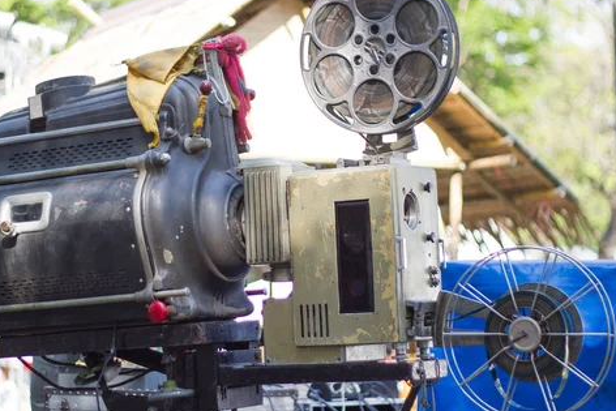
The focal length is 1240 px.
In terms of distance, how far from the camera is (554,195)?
1644 centimetres

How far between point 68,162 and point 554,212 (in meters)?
11.6

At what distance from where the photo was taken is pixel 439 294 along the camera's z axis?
603 centimetres

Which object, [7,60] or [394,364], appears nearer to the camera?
[394,364]

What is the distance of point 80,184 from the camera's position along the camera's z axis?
19.4 ft

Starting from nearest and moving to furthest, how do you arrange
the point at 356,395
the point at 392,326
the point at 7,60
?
the point at 392,326
the point at 356,395
the point at 7,60

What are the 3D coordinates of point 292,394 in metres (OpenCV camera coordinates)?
(-0.10, 1.26, 8.27)

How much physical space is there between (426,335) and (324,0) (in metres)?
1.71

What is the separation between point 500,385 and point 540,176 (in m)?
9.13

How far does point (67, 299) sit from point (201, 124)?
41.8 inches

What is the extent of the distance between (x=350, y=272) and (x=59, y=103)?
183 centimetres

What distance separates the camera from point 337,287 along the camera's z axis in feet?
18.4

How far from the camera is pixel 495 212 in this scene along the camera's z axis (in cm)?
1749

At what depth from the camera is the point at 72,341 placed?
20.0ft

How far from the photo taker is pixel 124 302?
227 inches

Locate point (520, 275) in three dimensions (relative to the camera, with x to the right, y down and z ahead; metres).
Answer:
(1.31, 0.44, 7.67)

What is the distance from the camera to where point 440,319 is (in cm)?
598

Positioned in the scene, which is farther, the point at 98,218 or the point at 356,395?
the point at 356,395

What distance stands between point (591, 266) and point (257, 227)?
280 centimetres

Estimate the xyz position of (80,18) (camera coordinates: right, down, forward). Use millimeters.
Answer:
(-5315, -4356, 28744)

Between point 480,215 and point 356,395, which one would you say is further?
point 480,215

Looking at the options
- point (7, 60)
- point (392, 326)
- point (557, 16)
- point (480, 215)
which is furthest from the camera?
point (557, 16)

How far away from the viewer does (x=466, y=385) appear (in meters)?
7.11
